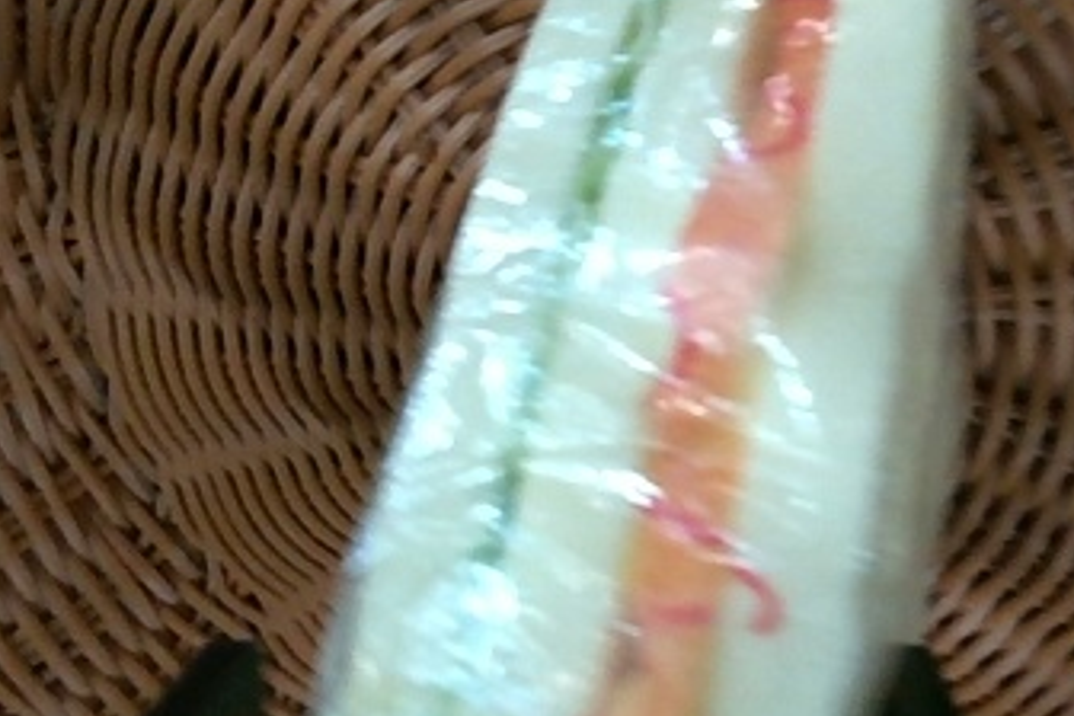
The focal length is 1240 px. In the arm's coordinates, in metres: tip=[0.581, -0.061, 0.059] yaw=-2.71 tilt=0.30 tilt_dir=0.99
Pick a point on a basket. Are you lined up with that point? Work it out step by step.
Basket: pixel (23, 139)
Spot straight below the gripper: (663, 512)
Error right in the picture ≈ -0.112 m
Error up in the picture ≈ 0.058 m
Picture right, in the arm's axes = (cos(yaw), sin(yaw)) = (cos(-2.71), sin(-2.71)) = (-0.908, -0.418)
Picture up, in the arm's axes = (-sin(yaw), cos(yaw)) = (0.418, -0.908)
Move = error right * picture right + error up * picture up = -0.112 * (-0.908, -0.418) + 0.058 * (0.418, -0.908) = (0.126, -0.006) m
New position = tip + move = (0.581, -0.061) + (0.126, -0.006) = (0.707, -0.067) m
Distance to move = sqrt(0.126^2 + (-0.006)^2) = 0.126 m
Lined up (within 0.02 m)? 0.126 >= 0.02, so no
